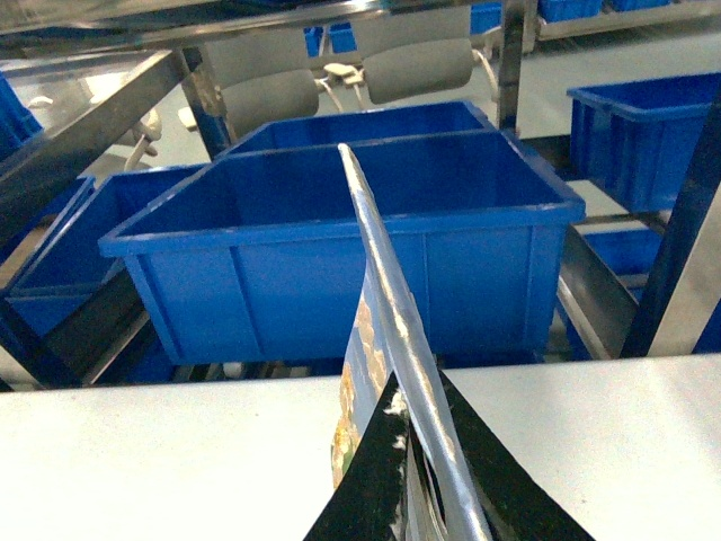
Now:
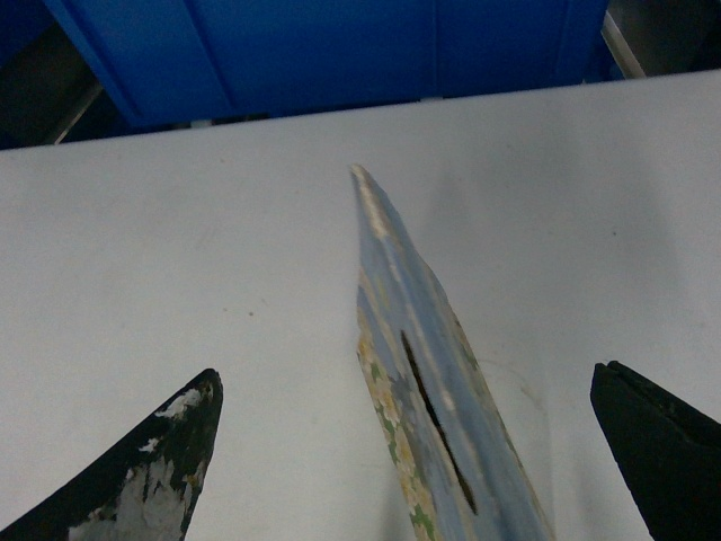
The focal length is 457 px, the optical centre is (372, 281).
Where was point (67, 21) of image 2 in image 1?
[144, 293]
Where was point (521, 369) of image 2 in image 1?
out of view
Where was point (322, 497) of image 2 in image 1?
out of view
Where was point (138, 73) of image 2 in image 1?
[188, 327]
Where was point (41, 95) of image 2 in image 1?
[96, 329]
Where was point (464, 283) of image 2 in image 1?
out of view
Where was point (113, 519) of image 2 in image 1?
on the gripper
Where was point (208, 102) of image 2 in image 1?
[242, 349]
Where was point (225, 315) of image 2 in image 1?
out of view
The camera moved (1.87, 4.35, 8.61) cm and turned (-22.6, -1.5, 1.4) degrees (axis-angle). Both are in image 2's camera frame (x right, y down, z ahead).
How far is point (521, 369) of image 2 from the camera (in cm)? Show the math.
In image 1: out of view, so can't triangulate
Estimated depth ≈ 23.7 cm
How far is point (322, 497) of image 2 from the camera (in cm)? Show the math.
In image 1: out of view, so can't triangulate
Estimated depth ≈ 22.3 cm
